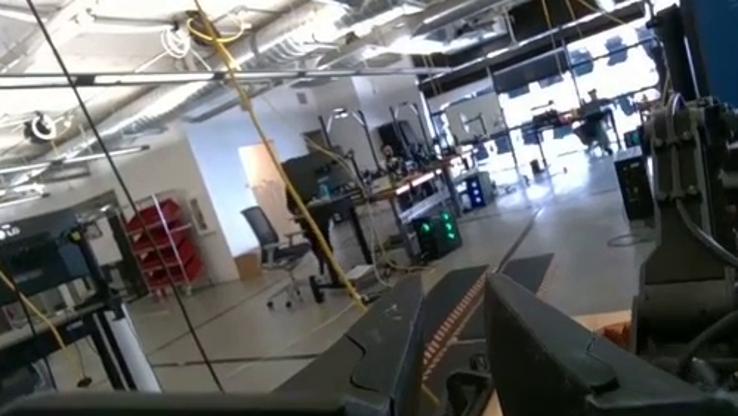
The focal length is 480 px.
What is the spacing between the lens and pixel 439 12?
204.04 inches

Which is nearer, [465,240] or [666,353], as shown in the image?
[666,353]

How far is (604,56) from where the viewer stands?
198.12 inches

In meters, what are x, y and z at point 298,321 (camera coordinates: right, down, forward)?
(-0.607, 0.988, 4.187)

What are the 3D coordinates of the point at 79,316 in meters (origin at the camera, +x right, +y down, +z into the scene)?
(-1.512, 0.567, 2.604)

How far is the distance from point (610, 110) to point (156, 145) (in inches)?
207.30

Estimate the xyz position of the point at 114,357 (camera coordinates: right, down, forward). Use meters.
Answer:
(-1.389, 0.821, 2.707)

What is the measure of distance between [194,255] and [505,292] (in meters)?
6.42

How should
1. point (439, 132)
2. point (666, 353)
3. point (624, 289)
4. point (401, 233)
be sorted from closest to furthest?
point (666, 353), point (624, 289), point (401, 233), point (439, 132)

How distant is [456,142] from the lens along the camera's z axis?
5.50 meters

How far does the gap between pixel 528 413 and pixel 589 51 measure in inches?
230.37

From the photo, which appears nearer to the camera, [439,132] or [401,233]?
[401,233]

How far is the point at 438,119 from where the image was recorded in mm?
5609

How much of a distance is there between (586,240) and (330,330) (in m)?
2.14

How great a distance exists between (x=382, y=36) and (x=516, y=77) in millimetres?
1587

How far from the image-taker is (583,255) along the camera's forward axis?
3392 millimetres

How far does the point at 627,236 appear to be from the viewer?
3491mm

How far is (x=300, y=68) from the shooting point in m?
5.60

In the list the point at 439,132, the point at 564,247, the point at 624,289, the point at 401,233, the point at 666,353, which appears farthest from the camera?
the point at 439,132

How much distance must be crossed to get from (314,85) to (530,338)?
19.788ft

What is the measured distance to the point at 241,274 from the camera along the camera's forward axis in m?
6.01

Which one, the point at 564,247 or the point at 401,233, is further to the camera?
the point at 401,233

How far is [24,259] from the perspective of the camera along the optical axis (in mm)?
2844
